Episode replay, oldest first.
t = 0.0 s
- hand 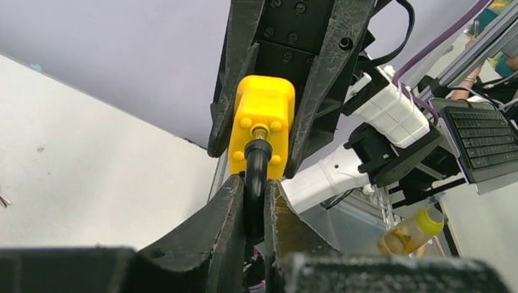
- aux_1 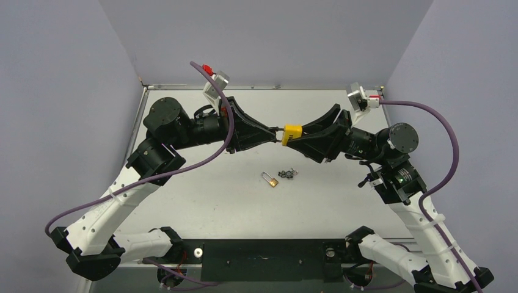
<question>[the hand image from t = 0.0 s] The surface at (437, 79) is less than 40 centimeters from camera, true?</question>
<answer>No</answer>
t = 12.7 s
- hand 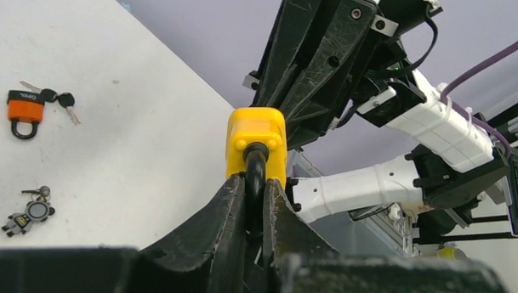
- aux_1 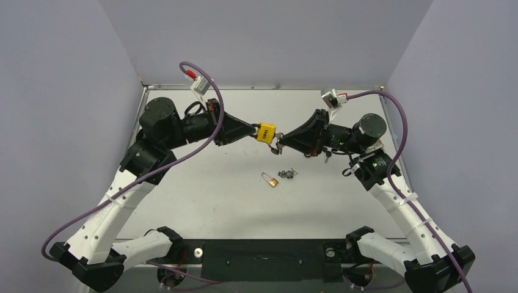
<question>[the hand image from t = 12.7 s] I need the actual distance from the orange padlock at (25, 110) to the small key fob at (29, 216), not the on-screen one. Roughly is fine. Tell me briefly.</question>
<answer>Just about 16 centimeters.</answer>
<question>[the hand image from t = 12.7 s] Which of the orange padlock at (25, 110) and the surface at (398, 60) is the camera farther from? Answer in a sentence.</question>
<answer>The orange padlock at (25, 110) sits farther back.</answer>
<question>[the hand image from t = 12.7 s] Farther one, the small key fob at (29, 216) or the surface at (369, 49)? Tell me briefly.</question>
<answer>the small key fob at (29, 216)</answer>
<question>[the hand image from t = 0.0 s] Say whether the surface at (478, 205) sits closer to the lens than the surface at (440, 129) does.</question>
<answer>No</answer>
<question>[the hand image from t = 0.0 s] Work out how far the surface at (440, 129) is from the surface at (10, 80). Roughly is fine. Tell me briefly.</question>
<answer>Somewhere around 82 centimeters.</answer>
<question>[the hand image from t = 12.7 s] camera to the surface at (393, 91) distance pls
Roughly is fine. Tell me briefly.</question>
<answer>Somewhere near 34 centimeters.</answer>
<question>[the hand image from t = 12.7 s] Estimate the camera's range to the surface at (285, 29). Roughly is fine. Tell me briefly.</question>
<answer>23 centimeters from the camera.</answer>
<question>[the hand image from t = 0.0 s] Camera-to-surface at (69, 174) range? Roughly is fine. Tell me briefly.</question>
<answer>Depth: 65 centimeters.</answer>
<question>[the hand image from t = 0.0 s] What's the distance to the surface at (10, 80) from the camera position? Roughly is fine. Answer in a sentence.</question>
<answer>I'd say 72 centimeters.</answer>
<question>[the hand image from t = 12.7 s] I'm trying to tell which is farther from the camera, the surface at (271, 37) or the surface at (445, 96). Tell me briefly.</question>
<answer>Farther: the surface at (445, 96)</answer>
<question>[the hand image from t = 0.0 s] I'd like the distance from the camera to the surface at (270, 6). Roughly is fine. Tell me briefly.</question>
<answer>22 centimeters or so.</answer>
